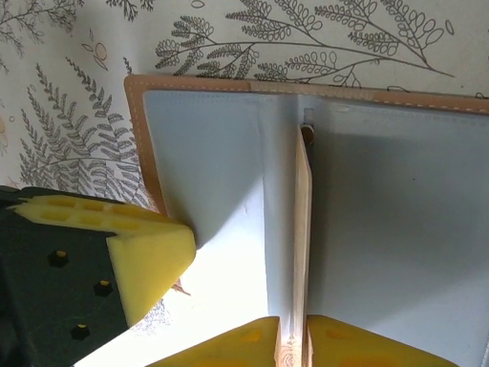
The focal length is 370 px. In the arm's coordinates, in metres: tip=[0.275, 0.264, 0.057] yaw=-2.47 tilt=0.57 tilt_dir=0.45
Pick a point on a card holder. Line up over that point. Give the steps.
Card holder: pixel (418, 240)
Where the gripper would land: (358, 260)
Offset right in the picture: about 0.019 m
Offset up in the picture: about 0.012 m
Picture right, in the arm's axes = (cos(yaw), sin(yaw)) = (cos(-2.47), sin(-2.47)) = (-0.783, -0.622)
Picture up, in the arm's axes = (-sin(yaw), cos(yaw)) = (0.622, -0.783)
Move = offset right * picture right + offset up * picture up = 0.019 * (-0.783, -0.622) + 0.012 * (0.622, -0.783) = (-0.007, -0.021) m
Goal = tip + move = (0.275, 0.264) + (-0.007, -0.021) = (0.268, 0.243) m
Distance to move = sqrt((-0.007)^2 + (-0.021)^2) = 0.022 m
Lined up before the move (within 0.02 m)? 0.022 >= 0.02, so no
